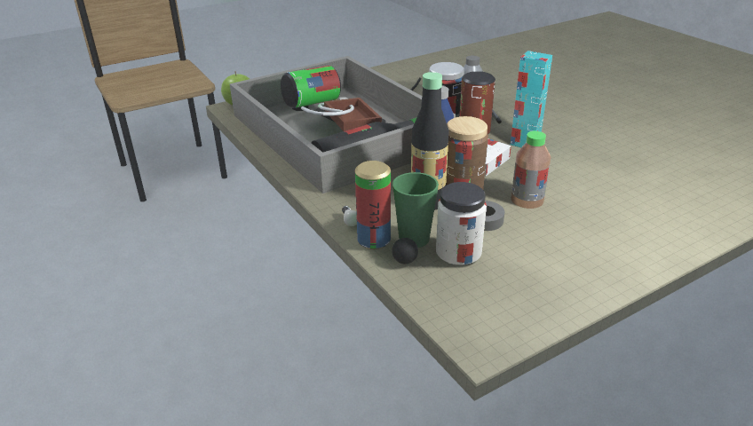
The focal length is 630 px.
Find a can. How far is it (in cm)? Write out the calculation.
Pixel: (478, 96)
Edges: (460, 100), (492, 103)
Apparent span = √((492 − 460)² + (103 − 100)²) = 32 px
Actual span ≈ 6.3 cm
Depth = focal length × actual span / apparent span = 630 × 6.3 / 32 = 124.0 cm
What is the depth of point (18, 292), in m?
2.33
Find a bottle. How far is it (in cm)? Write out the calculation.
Pixel: (531, 172)
Edges: (527, 208), (536, 131)
Apparent span = √((536 − 527)² + (208 − 131)²) = 78 px
Actual span ≈ 13.3 cm
Depth = focal length × actual span / apparent span = 630 × 13.3 / 78 = 107.4 cm
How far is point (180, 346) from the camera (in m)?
2.09
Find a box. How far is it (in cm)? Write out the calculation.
Pixel: (530, 96)
Edges: (516, 97), (545, 102)
Apparent span = √((545 − 516)² + (102 − 97)²) = 29 px
Actual span ≈ 5.5 cm
Depth = focal length × actual span / apparent span = 630 × 5.5 / 29 = 119.5 cm
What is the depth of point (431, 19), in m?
5.02
